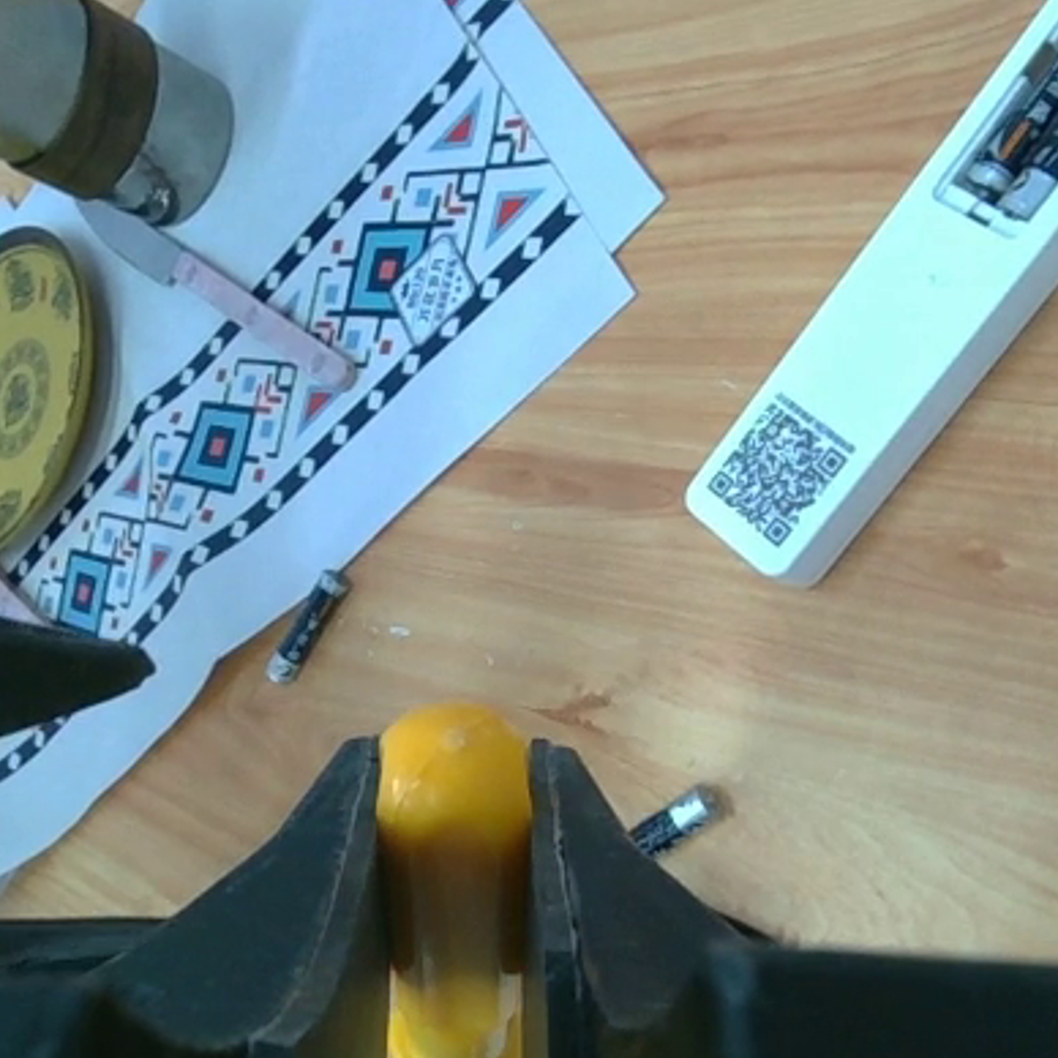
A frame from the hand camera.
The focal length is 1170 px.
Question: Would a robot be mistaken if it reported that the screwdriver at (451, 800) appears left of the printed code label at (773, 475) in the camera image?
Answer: no

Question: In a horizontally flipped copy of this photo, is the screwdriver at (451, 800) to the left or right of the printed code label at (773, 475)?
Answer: right

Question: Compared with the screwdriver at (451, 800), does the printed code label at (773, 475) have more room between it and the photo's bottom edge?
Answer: yes

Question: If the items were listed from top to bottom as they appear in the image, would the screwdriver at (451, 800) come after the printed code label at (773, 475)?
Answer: yes

